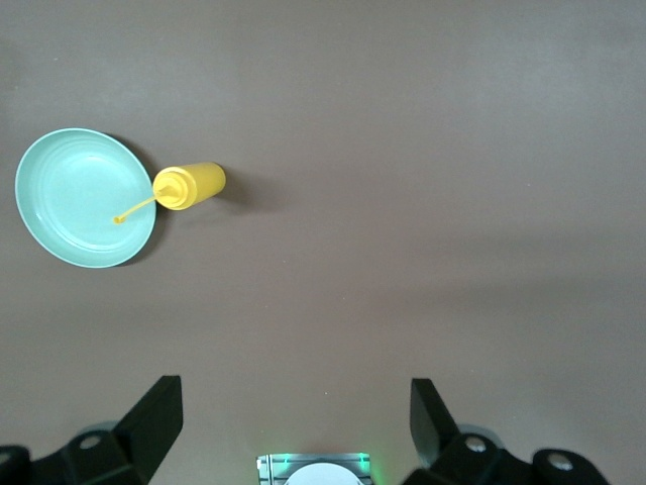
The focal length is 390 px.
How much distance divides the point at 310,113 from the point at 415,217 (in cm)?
21.0

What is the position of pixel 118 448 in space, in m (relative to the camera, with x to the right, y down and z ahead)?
(-0.057, 0.057, 0.107)

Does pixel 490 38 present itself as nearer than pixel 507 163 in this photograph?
Yes

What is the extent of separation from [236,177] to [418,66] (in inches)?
11.47

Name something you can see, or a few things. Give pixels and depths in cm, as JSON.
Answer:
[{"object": "yellow squeeze bottle", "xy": [189, 185], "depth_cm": 42.8}, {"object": "mint-green plate", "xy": [72, 197], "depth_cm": 56.7}]

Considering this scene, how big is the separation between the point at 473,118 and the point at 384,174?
0.468ft

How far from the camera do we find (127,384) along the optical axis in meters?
0.649

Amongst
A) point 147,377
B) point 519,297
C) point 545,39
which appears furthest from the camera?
point 147,377

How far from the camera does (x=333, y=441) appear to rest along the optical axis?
26.34 inches

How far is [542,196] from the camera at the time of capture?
1.832ft

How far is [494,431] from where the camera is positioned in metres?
0.658

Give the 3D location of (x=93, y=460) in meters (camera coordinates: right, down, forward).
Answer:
(-0.059, 0.055, 0.098)

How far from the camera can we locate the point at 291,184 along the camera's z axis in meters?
0.561

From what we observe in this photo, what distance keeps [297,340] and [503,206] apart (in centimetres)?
37.1

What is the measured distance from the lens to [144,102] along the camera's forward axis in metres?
0.537

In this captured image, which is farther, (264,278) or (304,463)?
(304,463)

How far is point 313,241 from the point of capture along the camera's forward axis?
581mm

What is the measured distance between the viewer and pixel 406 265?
23.13 inches
